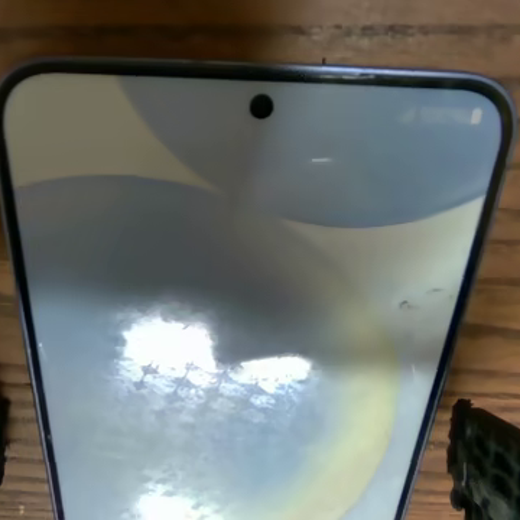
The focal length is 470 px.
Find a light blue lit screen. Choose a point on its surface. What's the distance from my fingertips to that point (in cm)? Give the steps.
Where the fingertips would meet: pixel (226, 427), depth: about 9.5 cm
Light blue lit screen: pixel (252, 291), depth: about 8.5 cm
Forward = object depth - fingertip depth = 8.5 - 9.5 = -1.0 cm
Right of the fingertips: about 0.5 cm
Down from the fingertips: about -2.8 cm
Distance = sqrt(forward^2 + right^2 + down^2) = sqrt((-1.0)^2 + 0.5^2 + (-2.8)^2) = 3.0 cm
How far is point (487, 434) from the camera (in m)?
0.086
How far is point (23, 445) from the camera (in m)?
0.099
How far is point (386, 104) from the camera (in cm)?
7.3
